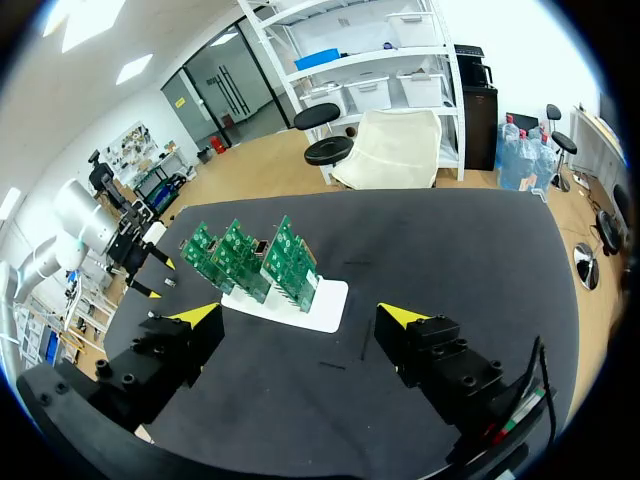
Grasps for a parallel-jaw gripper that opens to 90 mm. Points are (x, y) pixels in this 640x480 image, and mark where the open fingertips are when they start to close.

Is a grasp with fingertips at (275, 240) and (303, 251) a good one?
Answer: Yes

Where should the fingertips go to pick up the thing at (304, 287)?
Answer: [[256, 287], [307, 223]]

